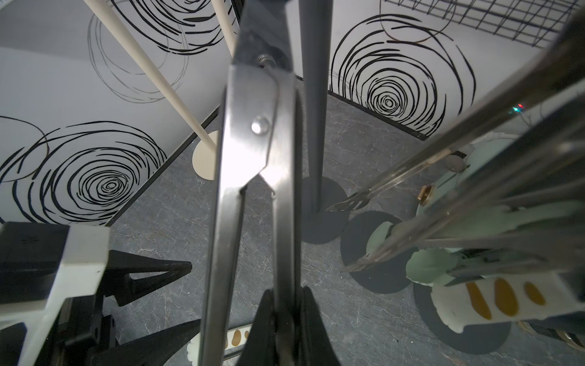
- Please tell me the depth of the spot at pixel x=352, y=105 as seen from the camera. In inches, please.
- About 21 in.
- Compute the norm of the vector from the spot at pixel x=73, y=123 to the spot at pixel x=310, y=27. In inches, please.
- Straight line: 21 in.
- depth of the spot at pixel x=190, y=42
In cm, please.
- About 51 cm.
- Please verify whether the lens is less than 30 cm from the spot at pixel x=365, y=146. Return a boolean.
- False
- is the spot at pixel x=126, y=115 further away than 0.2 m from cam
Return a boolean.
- True
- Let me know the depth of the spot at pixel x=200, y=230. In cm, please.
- 46 cm.
